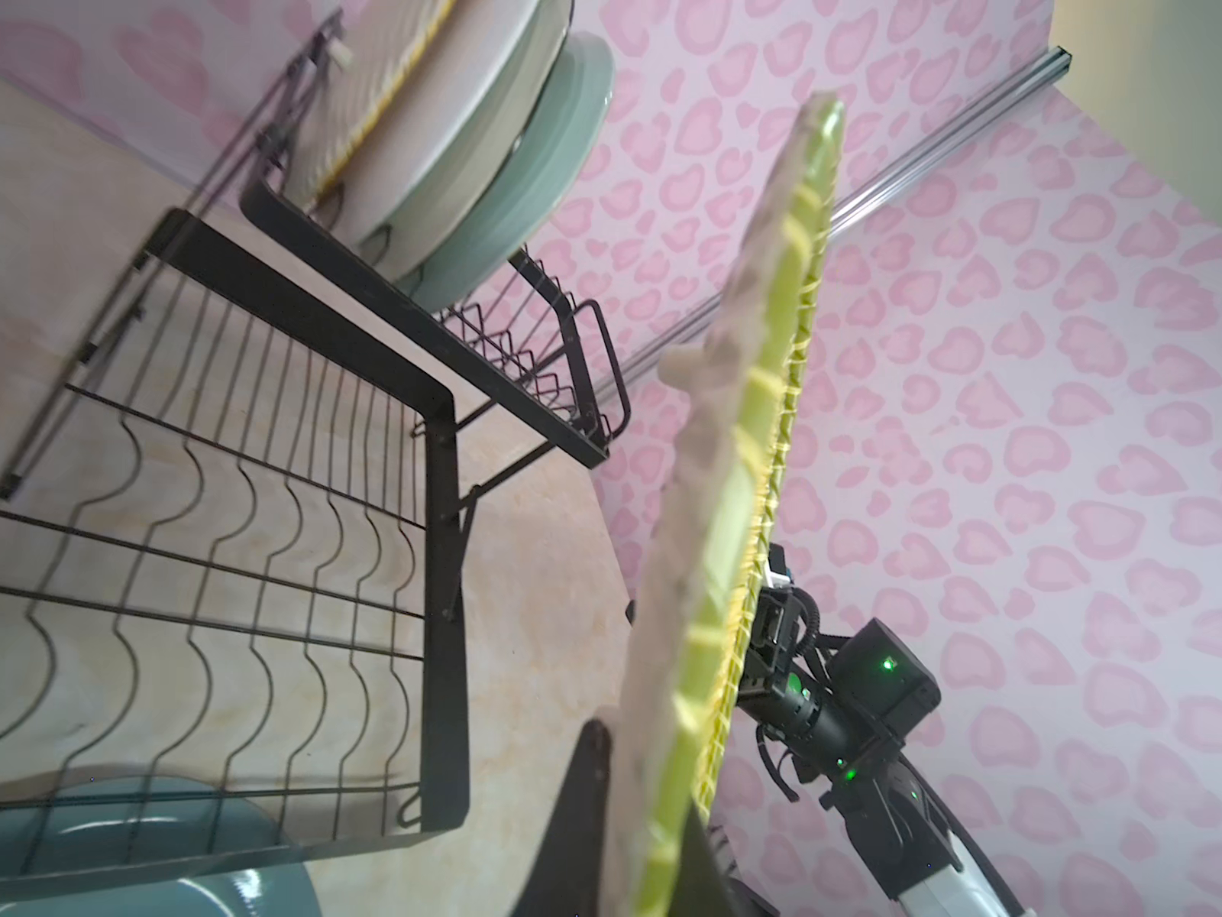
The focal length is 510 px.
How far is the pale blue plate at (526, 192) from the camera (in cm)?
26.1
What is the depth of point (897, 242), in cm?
84.7
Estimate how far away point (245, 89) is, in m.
0.49
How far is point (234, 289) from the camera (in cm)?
45.1
